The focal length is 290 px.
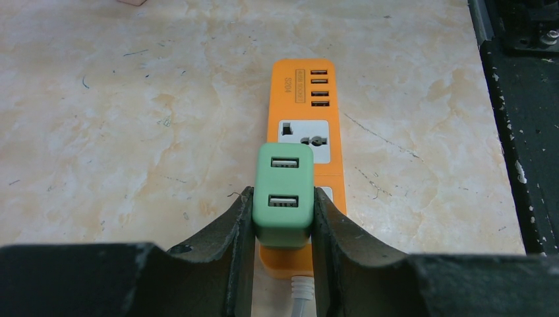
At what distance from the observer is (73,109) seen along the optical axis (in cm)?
24.8

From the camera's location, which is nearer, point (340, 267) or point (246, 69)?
point (340, 267)

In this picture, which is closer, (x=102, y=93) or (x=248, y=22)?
(x=102, y=93)

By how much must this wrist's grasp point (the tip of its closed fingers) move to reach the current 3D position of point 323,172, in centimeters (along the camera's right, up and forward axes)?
(2.4, 1.1, 2.4)

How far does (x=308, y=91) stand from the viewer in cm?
20.8

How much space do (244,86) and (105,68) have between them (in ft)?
0.47

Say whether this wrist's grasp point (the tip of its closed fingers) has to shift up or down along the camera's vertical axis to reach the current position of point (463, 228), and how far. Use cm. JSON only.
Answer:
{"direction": "down", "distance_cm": 2.7}

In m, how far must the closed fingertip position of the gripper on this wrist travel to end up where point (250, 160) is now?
0.07

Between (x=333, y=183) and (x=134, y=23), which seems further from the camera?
(x=134, y=23)

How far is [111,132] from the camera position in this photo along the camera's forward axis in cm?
23.5

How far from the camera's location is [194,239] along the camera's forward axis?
0.275 ft

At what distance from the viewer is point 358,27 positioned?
291 mm

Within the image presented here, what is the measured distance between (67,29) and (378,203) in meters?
0.36

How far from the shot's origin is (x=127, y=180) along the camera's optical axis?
0.21 m

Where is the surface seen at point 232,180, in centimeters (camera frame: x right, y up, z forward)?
(-3.8, -1.6, 20.9)

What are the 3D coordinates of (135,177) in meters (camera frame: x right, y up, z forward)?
(-0.112, -0.014, 0.213)

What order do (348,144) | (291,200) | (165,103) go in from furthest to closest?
(165,103) → (348,144) → (291,200)

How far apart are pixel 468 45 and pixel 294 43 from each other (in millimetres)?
168

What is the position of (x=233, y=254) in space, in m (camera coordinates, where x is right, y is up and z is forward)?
(-0.013, -0.025, 0.074)

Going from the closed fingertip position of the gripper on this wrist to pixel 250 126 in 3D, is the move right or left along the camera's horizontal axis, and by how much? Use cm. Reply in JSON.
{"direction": "left", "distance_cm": 2.7}

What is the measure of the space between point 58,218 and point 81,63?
163 mm

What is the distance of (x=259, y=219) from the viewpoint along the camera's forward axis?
114 millimetres

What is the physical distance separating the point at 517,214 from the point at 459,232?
0.145 feet

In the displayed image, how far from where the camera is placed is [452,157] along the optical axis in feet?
0.70

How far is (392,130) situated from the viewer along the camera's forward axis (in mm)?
226

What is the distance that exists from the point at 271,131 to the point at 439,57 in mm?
188

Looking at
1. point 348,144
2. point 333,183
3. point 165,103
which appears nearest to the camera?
point 333,183
